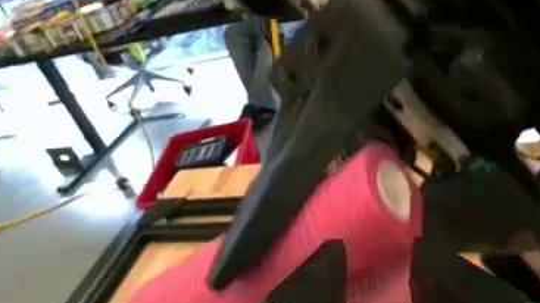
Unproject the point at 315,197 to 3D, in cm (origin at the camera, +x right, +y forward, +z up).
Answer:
(1.2, 12.4, -1.2)

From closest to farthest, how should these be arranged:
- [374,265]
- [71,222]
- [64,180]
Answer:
[374,265]
[71,222]
[64,180]

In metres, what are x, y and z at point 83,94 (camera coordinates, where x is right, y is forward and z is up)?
(-1.318, 3.583, 0.396)

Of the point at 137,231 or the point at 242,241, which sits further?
the point at 137,231

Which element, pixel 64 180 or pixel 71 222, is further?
pixel 64 180

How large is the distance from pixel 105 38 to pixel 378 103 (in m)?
2.17

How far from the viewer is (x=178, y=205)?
764 millimetres

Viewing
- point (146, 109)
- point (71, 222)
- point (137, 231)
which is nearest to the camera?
point (137, 231)

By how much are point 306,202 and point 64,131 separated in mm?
3708

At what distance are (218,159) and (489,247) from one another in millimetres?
2073

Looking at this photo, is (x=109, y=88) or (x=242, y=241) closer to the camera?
(x=242, y=241)

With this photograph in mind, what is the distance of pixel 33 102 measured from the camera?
4.04m

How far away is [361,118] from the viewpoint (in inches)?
5.12

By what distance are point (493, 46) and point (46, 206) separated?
2915mm

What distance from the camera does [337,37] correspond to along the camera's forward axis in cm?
13.1

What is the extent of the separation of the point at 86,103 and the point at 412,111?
365.5cm

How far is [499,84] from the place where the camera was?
136 millimetres

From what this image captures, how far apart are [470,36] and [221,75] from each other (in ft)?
11.40

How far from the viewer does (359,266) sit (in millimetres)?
113

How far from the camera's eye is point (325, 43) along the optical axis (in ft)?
0.44

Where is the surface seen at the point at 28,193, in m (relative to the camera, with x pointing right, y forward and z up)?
(-1.407, 2.945, -0.254)

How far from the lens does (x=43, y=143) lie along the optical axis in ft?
11.33

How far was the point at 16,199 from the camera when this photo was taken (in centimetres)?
293.4
